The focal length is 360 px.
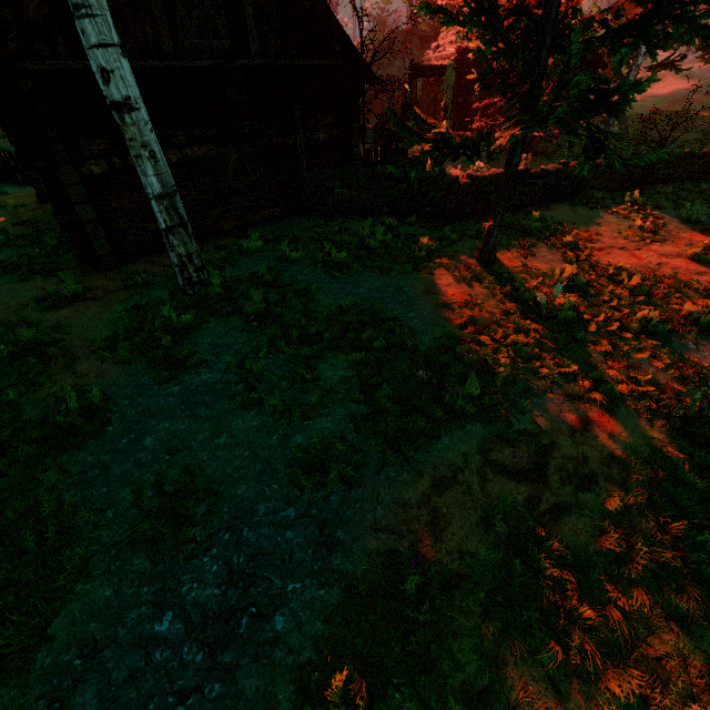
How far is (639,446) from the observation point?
449 cm

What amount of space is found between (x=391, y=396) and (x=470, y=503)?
1655 mm

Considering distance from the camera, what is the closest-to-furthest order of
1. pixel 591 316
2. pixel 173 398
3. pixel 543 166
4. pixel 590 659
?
pixel 590 659
pixel 173 398
pixel 591 316
pixel 543 166

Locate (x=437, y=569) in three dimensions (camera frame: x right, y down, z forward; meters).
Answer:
(0.79, 2.05, 3.38)

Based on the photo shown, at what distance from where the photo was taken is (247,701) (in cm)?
263

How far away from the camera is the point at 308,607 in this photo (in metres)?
3.07

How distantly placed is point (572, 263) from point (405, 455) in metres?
6.77

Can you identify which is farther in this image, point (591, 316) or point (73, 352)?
point (591, 316)

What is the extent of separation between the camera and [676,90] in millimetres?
39031

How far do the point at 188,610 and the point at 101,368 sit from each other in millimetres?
3937

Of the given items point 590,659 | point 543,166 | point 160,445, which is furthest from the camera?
point 543,166

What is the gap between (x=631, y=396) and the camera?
508 cm

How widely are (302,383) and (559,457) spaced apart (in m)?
3.44

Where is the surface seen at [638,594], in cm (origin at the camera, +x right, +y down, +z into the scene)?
(268, 226, 336)

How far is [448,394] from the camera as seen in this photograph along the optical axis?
15.7ft

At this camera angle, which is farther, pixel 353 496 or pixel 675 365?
pixel 675 365

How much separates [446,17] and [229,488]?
7.02 m

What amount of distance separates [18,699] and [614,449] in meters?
6.10

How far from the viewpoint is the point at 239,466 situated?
399cm

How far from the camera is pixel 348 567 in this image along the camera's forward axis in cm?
334

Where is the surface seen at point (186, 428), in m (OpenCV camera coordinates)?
(-2.10, 0.92, 4.44)

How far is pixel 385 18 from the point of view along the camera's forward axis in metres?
52.3
